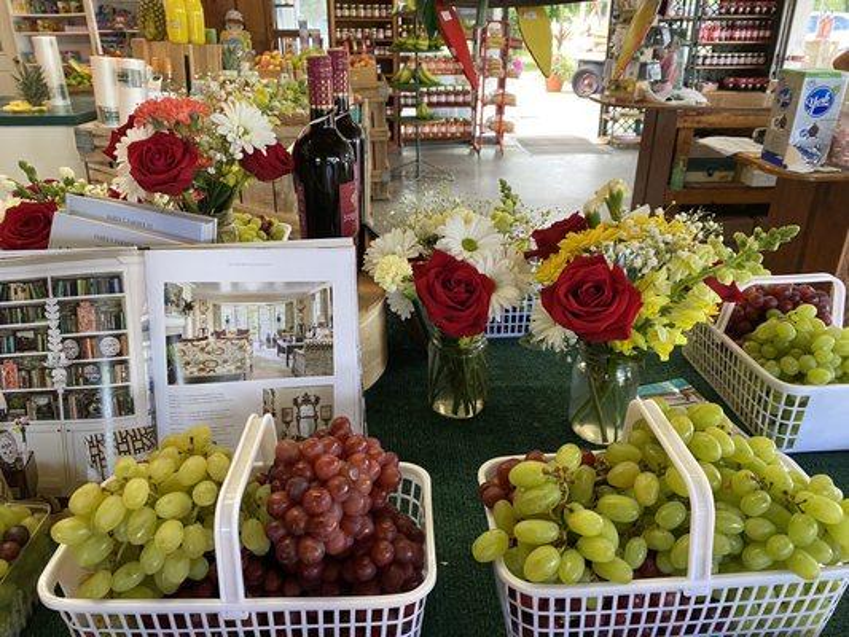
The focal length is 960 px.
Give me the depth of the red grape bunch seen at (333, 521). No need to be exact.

Approx. 93 cm

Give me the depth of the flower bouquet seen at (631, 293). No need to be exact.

Approx. 111 cm

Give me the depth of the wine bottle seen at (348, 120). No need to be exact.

Approx. 142 cm

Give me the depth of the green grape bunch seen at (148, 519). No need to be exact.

Approx. 93 cm

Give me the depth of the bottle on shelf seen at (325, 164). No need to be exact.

Approx. 137 cm

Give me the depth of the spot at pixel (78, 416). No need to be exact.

Approx. 115 cm

